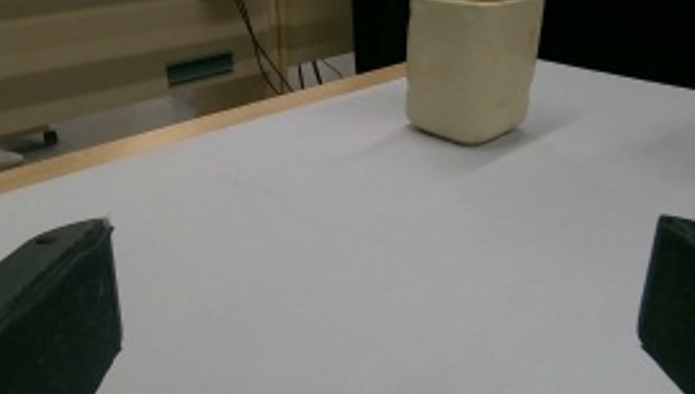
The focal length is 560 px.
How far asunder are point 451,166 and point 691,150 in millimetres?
186

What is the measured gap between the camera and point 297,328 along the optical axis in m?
0.254

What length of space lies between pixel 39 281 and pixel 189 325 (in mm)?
194

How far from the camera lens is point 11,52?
1.239 metres

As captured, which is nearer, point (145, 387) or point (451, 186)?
point (145, 387)

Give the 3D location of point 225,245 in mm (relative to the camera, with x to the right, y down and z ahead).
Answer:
(-70, 28, 316)

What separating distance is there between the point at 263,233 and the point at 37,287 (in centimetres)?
25.9

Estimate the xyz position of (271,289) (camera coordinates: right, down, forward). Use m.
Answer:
(-0.039, 0.047, 0.280)

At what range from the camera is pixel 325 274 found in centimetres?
29.3

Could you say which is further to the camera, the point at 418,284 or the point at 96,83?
the point at 96,83

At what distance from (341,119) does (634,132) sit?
243 millimetres

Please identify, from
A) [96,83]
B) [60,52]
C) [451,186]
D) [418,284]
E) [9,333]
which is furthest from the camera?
[96,83]

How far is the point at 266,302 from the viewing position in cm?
27.2

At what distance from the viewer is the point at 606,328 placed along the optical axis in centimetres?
25.6

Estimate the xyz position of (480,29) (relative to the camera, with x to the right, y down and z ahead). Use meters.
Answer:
(0.092, -0.116, 0.396)

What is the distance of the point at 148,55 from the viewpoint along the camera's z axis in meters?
1.460

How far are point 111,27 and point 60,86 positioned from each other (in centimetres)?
19.5

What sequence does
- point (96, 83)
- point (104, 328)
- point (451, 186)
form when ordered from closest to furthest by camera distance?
point (104, 328), point (451, 186), point (96, 83)

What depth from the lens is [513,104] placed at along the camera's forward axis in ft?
1.458

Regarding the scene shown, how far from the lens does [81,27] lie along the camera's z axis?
131.8 centimetres

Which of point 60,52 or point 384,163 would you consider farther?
point 60,52

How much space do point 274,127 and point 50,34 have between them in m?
1.064

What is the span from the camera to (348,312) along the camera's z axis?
26.4 centimetres
